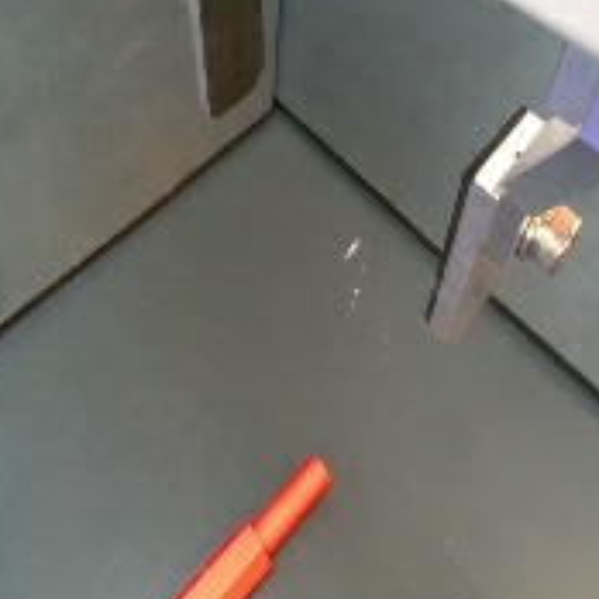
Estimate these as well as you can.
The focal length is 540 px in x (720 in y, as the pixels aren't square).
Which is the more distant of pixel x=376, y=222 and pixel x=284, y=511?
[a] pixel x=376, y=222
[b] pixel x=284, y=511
[a] pixel x=376, y=222
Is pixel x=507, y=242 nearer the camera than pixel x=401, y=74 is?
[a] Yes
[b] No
[a] Yes
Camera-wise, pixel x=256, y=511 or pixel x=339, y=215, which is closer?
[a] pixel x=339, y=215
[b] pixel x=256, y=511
[b] pixel x=256, y=511
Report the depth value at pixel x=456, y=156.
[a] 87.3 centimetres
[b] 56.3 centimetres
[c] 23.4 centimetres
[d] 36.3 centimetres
[d] 36.3 centimetres
